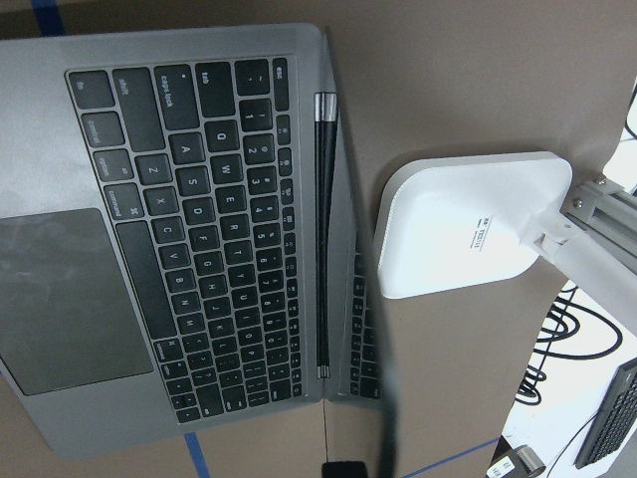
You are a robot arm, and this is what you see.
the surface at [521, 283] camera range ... 47.6cm
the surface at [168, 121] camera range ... 22.9cm
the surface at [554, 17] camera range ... 31.4cm
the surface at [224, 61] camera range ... 22.3cm
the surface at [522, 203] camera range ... 38.8cm
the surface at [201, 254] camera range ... 27.3cm
